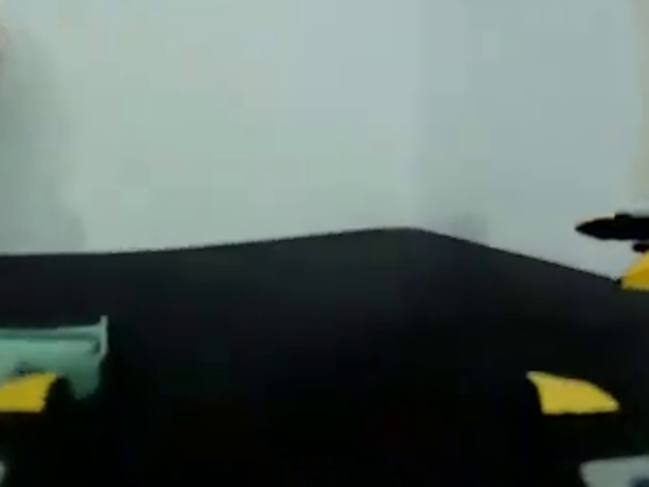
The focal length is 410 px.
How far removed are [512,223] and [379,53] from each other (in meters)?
0.45

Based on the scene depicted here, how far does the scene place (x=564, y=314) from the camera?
1.473 ft

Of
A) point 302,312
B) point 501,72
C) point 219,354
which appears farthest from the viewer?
point 501,72

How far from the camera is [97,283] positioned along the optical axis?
428 millimetres

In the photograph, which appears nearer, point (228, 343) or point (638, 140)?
point (228, 343)

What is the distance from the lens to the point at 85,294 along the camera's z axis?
0.39 metres

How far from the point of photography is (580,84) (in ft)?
1.97

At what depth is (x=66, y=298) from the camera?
1.214 ft

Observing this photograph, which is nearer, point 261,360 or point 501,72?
point 261,360

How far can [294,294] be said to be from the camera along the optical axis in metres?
0.48

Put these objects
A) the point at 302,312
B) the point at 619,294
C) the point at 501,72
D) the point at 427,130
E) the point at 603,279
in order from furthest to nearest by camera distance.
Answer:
the point at 427,130 > the point at 501,72 > the point at 603,279 > the point at 619,294 > the point at 302,312

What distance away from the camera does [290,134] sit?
0.70 m

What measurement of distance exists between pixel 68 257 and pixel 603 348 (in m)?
0.68

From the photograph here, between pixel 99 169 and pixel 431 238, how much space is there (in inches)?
25.24

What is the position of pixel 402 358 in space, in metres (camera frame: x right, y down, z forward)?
(0.070, 0.103, 0.349)

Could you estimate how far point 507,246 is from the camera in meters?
0.77

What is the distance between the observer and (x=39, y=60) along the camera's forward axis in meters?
0.42

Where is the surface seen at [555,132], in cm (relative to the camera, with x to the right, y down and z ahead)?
(43.9, -19.3, 65.6)

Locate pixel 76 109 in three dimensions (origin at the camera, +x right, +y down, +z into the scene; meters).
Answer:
(-0.349, -0.181, 0.472)

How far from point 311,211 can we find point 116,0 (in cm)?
51.2

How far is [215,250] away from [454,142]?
0.55m

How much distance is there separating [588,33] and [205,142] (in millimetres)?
719

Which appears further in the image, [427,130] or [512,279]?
[427,130]
